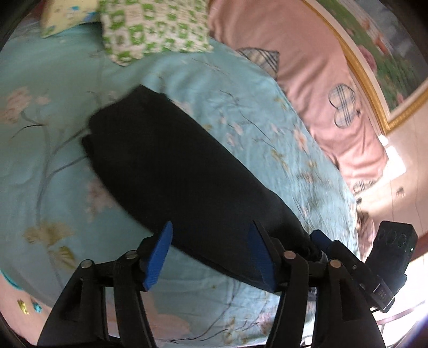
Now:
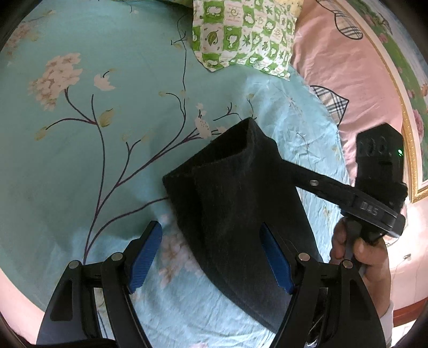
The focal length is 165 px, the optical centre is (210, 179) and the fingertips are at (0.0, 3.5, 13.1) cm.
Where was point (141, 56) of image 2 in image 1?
[67, 73]
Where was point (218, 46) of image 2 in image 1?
[126, 44]
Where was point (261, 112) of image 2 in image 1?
[174, 82]
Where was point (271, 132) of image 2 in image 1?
[185, 94]
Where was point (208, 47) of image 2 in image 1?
[119, 48]
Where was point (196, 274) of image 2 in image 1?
[117, 210]
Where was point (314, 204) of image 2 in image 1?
[255, 148]
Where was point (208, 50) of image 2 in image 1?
[120, 51]
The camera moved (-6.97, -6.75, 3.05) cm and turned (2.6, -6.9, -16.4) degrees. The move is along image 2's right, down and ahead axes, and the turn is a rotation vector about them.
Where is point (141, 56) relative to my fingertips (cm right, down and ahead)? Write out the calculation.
In image 1: (67, 73)
Lens distortion: too large to triangulate
Estimated depth ~ 14.1 cm
Right of the camera ~ -8.2 cm
Down from the camera ~ -14.6 cm
Offset = (right, down, depth) - fingertips = (-8.2, -14.6, 14.1) - (0.0, 3.5, 13.1) = (-8.2, -18.1, 1.0) cm
Would closing now pinch that exact spot? no
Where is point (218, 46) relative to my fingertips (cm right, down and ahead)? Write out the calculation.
In image 1: (126, 44)
Lens distortion: too large to triangulate
Estimated depth ~ 20.2 cm
Right of the camera ~ 1.3 cm
Down from the camera ~ -21.6 cm
Offset = (right, down, depth) - fingertips = (1.3, -21.6, 20.2) - (0.0, 3.5, 13.1) = (1.3, -25.1, 7.1) cm
Would closing now pinch that exact spot? no
